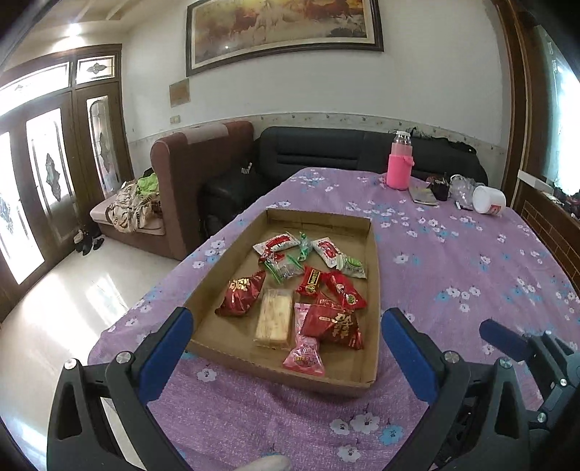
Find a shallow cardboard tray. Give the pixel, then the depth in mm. (218, 290), 287 mm
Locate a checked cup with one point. no checked cup in view
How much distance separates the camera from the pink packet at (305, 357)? approx. 189 mm
